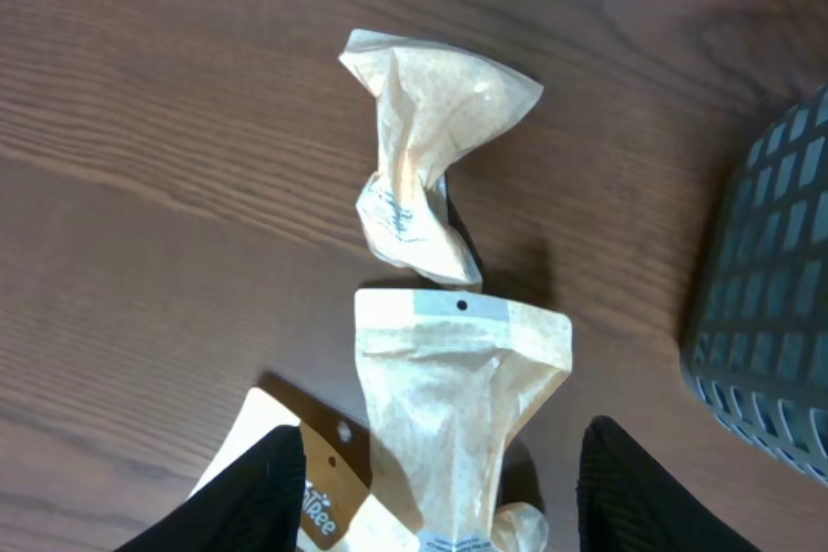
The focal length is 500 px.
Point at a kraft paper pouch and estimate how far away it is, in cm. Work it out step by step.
Position in the image: (454, 98)
Opposite edges: (382, 257), (449, 47)
Size in pixels = √((449 - 382)² + (257 - 47)²) = 220 px
Physical size ≈ 15.5 cm
Distance from the camera = focal length × physical size / size in pixels = 500 × 15.5 / 220 = 35.2 cm
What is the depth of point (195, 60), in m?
0.397
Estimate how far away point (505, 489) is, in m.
0.364
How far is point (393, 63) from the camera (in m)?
0.340
